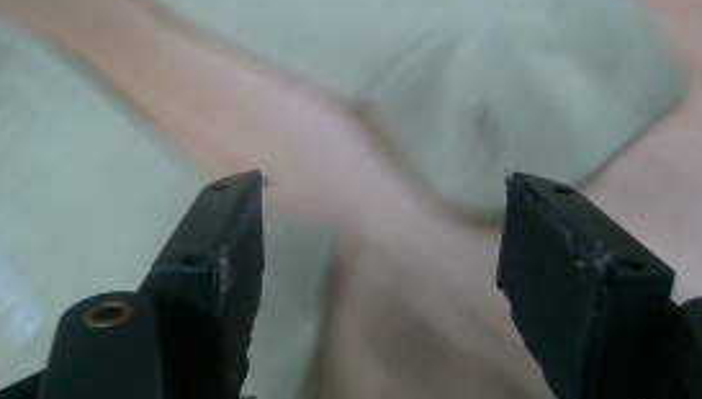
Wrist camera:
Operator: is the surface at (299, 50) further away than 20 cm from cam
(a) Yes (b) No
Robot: (b)
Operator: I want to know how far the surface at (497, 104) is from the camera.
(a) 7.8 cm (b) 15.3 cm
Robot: (b)
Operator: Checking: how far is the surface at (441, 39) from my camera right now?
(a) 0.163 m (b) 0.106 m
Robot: (a)
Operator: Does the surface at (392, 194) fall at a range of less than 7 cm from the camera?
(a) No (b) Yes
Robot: (a)
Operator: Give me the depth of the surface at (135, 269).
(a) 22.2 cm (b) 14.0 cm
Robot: (b)
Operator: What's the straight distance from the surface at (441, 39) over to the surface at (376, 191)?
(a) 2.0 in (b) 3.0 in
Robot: (a)
